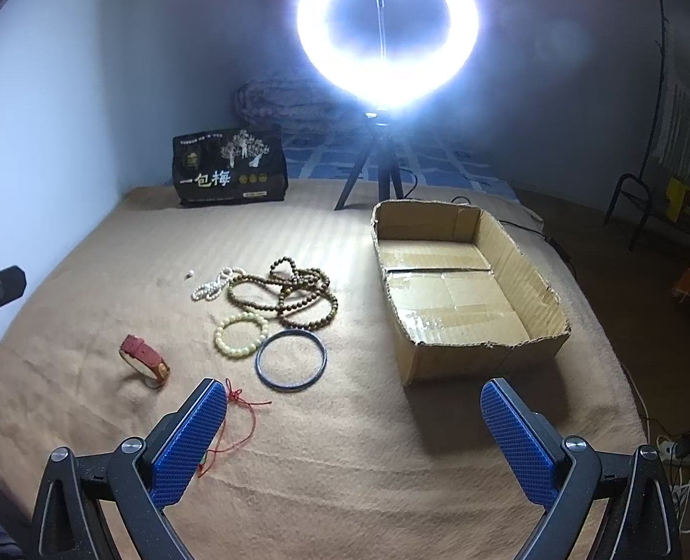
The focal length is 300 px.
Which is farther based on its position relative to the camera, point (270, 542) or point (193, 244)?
point (193, 244)

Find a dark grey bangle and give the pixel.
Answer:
(290,361)

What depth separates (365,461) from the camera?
0.205 m

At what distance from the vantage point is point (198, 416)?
0.264 feet

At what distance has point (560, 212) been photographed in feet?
4.496

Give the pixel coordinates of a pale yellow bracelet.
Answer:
(242, 333)

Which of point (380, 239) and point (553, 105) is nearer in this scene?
point (380, 239)

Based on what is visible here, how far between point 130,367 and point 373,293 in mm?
299

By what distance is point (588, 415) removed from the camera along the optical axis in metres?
0.211

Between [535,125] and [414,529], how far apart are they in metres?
1.863

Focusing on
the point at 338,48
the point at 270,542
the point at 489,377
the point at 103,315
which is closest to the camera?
the point at 270,542

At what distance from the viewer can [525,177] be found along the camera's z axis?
4.973 ft

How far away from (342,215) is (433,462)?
1.361 feet

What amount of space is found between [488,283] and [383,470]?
27.2 cm

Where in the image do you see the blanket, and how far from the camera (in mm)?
(310, 457), 207 mm

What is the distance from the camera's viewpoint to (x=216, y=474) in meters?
0.190

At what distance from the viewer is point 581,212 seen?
4.606 feet

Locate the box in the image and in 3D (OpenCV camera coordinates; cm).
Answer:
(483, 353), at (10.9, 5.8, 21.6)

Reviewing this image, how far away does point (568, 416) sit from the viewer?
0.705 feet

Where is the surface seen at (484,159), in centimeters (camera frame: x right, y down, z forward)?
(49.7, -43.7, 94.5)

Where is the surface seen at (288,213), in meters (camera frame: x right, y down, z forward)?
(-0.101, -0.118, 0.527)
